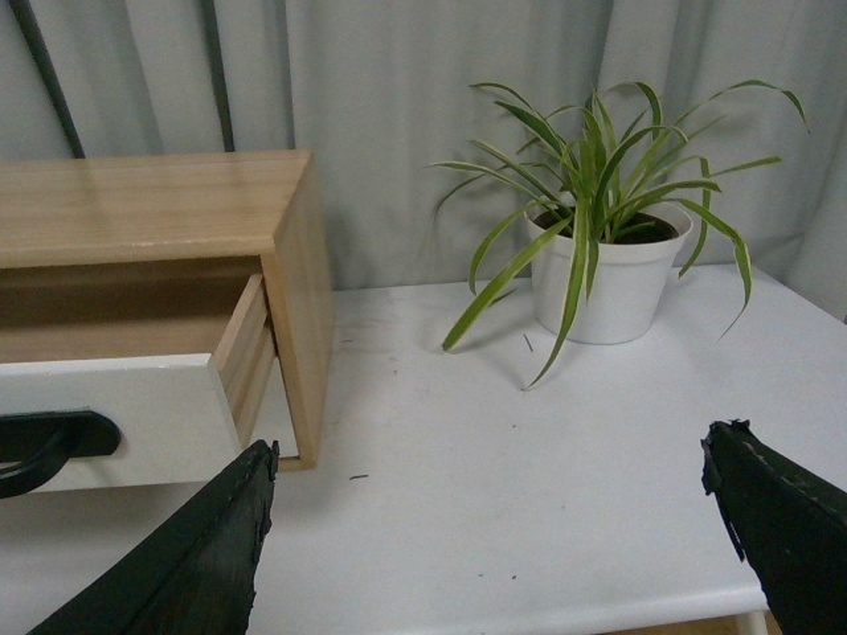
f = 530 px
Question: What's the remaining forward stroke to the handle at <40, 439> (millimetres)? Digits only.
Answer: 117

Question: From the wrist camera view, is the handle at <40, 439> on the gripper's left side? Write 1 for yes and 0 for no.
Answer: 1

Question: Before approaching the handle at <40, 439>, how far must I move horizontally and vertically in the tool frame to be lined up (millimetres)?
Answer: 197 left and 108 down

